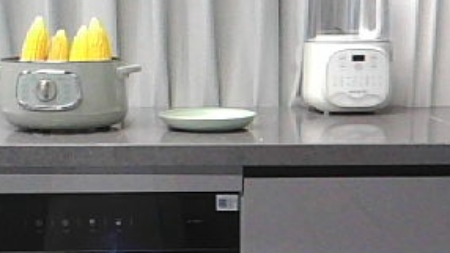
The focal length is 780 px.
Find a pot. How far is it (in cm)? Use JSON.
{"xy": [41, 93], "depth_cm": 143.1}
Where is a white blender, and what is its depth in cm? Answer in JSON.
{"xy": [345, 49], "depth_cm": 176.3}
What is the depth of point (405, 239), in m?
1.445
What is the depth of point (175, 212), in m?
1.414
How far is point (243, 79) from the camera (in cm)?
198.3
